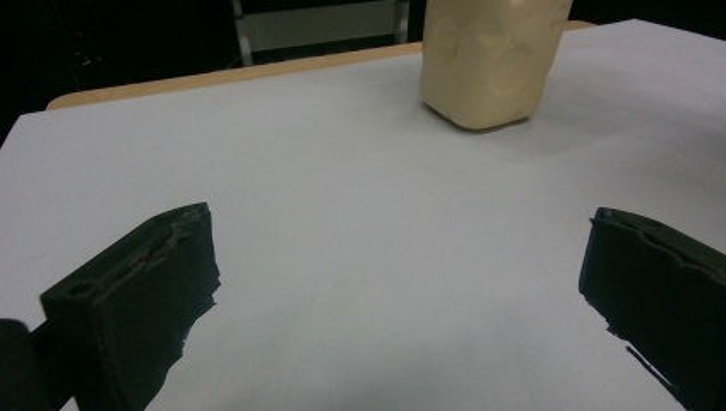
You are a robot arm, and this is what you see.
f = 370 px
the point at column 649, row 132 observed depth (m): 0.30
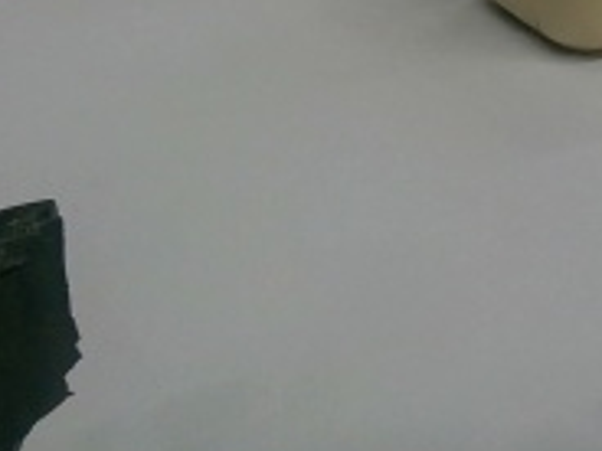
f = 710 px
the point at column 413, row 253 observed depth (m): 0.21
